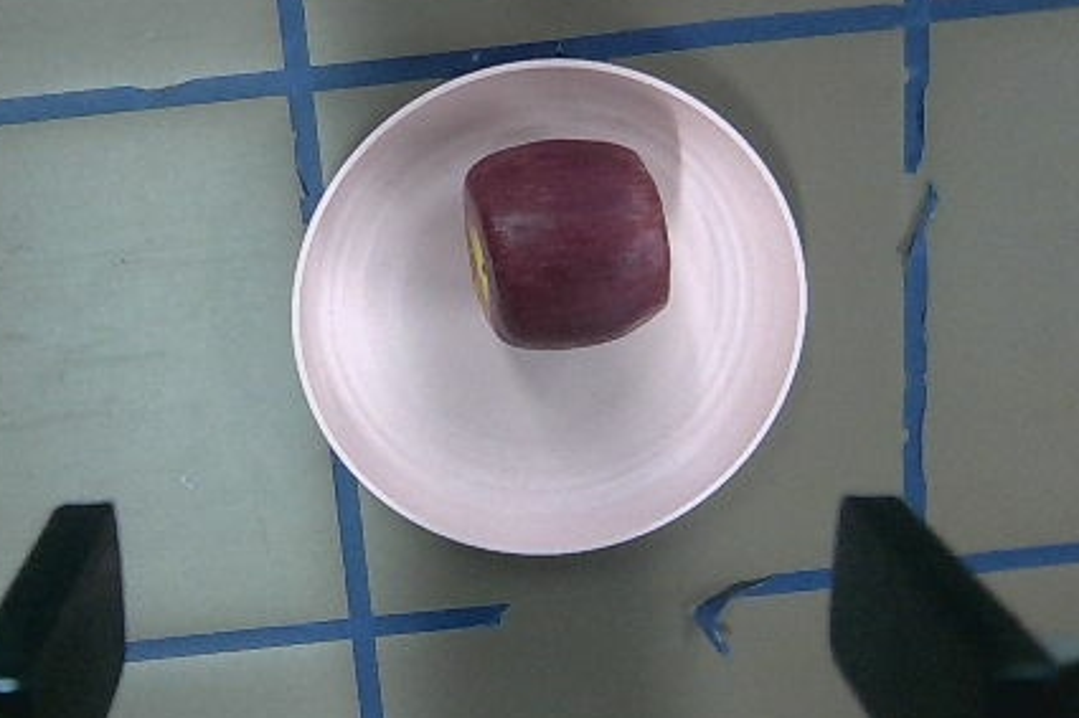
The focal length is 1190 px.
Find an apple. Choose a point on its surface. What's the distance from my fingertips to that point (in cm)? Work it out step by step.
Where the fingertips would meet: pixel (473, 529), depth ≈ 15.9 cm
Apple: pixel (562, 214), depth ≈ 40.1 cm
Forward = object depth - fingertip depth = 40.1 - 15.9 = 24.2 cm
Right of the fingertips ≈ 4.7 cm
Down from the fingertips ≈ -4.8 cm
Straight-line distance = sqrt(forward^2 + right^2 + down^2) = sqrt(24.2^2 + 4.7^2 + (-4.8)^2) = 25.1 cm
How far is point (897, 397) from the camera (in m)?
0.497
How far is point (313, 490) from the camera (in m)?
0.504
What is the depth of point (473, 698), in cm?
52.7
